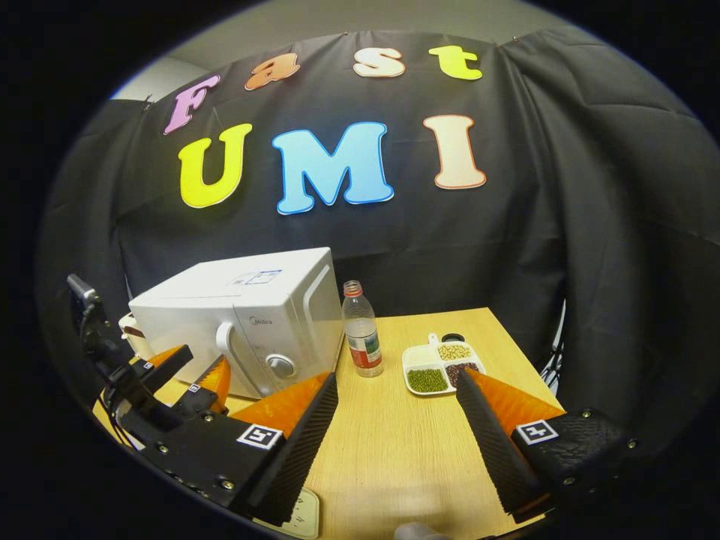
- The spot at pixel [516, 120] — depth?
- 61.6 cm
- Is the spot at pixel [516, 411] located more distant from the camera compared to the spot at pixel [227, 142]?
- nope
- If I'm looking through this camera, how far away is the spot at pixel [591, 244]?
- 51.5 cm
- Tell me which of the spot at pixel [404, 177] and the spot at pixel [318, 271] sits nearer to the lens.
- the spot at pixel [318, 271]
- How far is the spot at pixel [574, 253] from where the picture was taken?
- 56.9 cm
- Q: distance between the spot at pixel [574, 253] and the spot at pixel [404, 177]?
- 65.9 cm
